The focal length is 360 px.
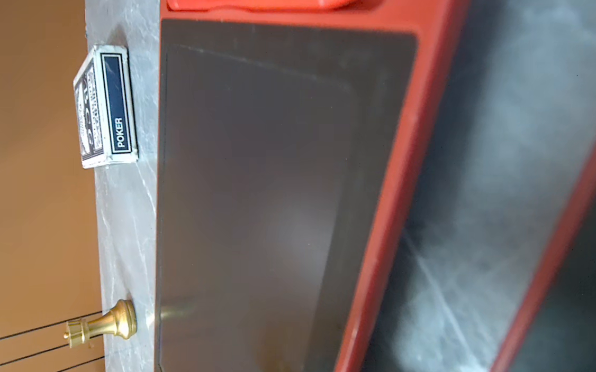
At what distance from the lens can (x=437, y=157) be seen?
72 millimetres

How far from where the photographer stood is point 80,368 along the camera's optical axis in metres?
0.46

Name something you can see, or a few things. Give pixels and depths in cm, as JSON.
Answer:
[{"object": "tall red-framed writing tablet", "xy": [270, 206], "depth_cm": 10.1}]

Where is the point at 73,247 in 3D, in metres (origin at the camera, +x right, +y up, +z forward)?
(-0.274, -0.070, 0.409)

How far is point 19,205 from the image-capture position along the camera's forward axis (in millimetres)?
364

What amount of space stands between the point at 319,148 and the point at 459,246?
35 mm

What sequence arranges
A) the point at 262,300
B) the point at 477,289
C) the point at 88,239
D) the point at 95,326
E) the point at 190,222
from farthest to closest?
1. the point at 88,239
2. the point at 95,326
3. the point at 190,222
4. the point at 262,300
5. the point at 477,289

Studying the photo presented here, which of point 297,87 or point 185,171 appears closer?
point 297,87

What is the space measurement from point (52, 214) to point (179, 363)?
1.013 feet

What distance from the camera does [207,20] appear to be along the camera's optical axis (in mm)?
126

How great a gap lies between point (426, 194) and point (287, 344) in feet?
0.18

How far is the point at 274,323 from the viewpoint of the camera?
0.10 m

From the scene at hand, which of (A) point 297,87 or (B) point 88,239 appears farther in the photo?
(B) point 88,239

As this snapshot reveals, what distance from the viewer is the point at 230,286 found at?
125mm

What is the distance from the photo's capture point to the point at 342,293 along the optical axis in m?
0.08

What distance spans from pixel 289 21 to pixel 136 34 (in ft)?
0.50

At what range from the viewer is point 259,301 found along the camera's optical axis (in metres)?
0.11

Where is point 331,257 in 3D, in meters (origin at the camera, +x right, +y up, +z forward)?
(0.007, -0.016, 0.083)
